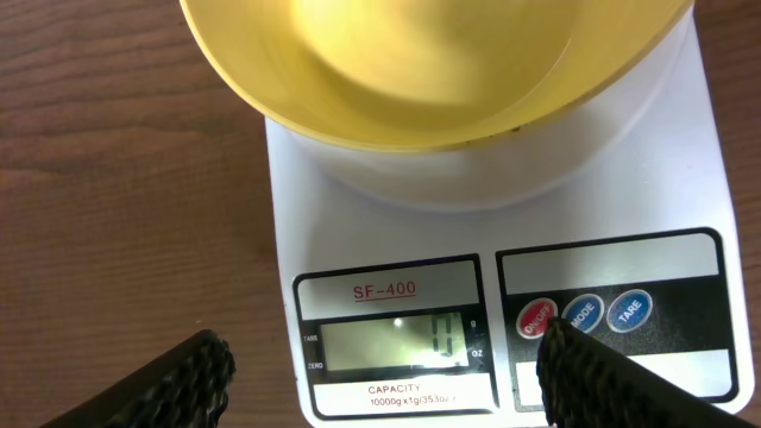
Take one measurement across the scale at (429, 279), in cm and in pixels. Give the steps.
Real size ≈ 15.1 cm
Opposite edges: (281, 279), (731, 210)
Size in pixels = sqrt((731 - 281)^2 + (279 - 210)^2) = 455 px
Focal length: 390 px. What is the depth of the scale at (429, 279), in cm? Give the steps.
Depth = focal length * real size / size in pixels = 390 * 15.1 / 455 = 12.9 cm
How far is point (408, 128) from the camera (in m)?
0.120
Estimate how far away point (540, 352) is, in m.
0.097
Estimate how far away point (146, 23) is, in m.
0.190
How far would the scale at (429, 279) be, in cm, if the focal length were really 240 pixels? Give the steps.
Depth = focal length * real size / size in pixels = 240 * 15.1 / 455 = 8.0 cm
